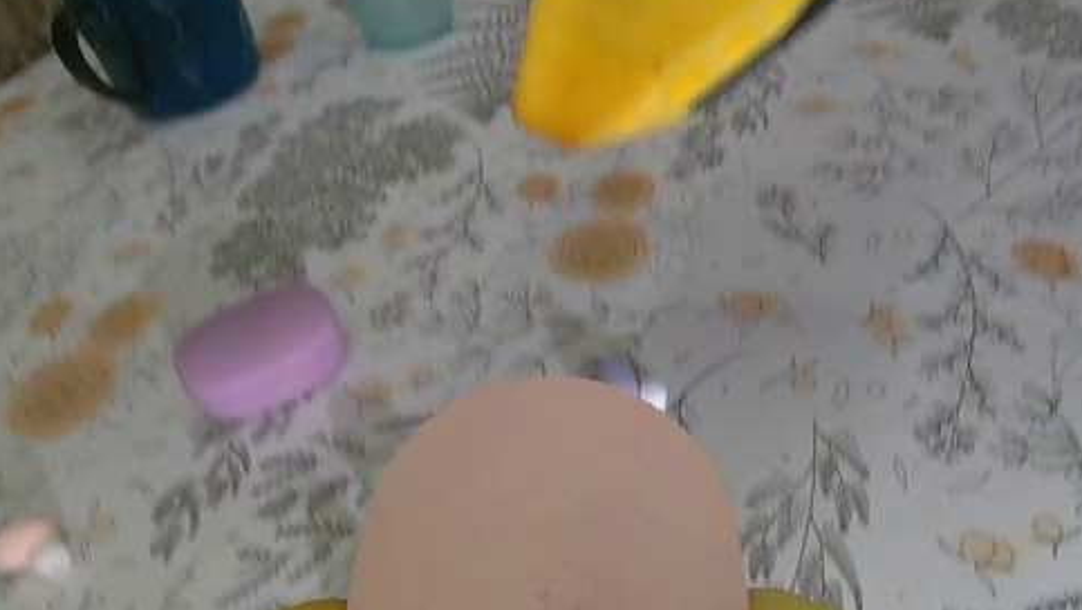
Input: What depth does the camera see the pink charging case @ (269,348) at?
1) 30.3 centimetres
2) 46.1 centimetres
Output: 1
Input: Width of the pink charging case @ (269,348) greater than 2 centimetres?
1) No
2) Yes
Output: 2
